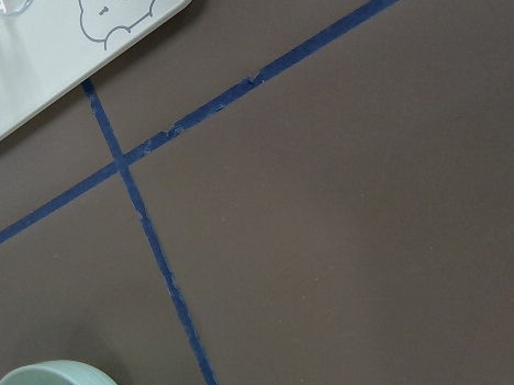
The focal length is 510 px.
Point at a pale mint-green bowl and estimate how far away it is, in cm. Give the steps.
Position in the image: (37, 382)
Endpoints: (0, 381), (112, 381)
Size in pixels = 112 − 0 = 112 px
Actual size ≈ 8.5 cm
Distance from the camera = focal length × actual size / size in pixels = 510 × 8.5 / 112 = 38.7 cm
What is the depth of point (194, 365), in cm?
38.1
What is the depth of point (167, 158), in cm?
39.2
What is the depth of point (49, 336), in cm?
43.9
